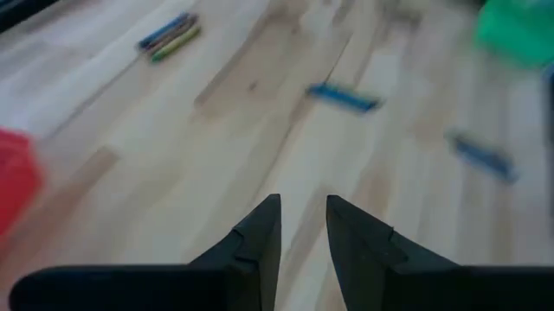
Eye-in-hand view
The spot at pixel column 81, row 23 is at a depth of 13.9 inches.
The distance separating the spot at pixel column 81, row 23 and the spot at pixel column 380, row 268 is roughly 17.6 inches.
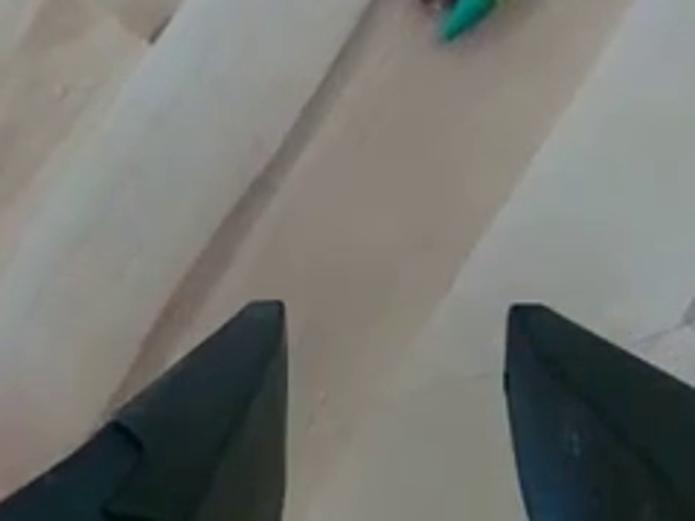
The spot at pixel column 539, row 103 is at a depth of 8.2 inches.
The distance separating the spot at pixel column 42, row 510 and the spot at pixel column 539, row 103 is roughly 6.6 inches.
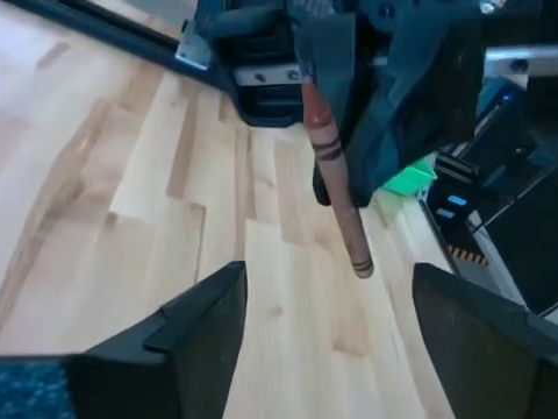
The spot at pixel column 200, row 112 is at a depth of 21.1 inches.
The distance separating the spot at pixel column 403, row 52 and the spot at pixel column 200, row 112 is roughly 17.3 inches.
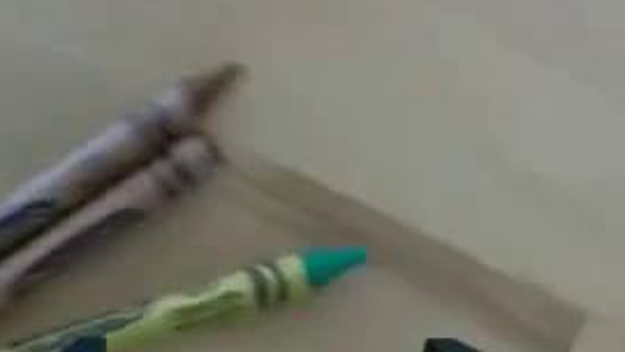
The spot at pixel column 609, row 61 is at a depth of 6.9 inches.
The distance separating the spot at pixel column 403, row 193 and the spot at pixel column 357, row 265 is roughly 0.7 inches.
